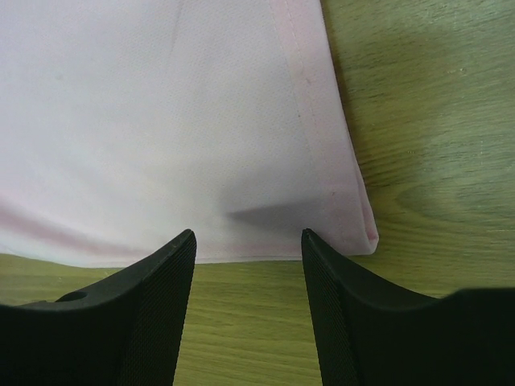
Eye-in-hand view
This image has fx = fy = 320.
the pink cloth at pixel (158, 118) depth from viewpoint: 157 millimeters
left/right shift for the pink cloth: Left: 44 millimeters
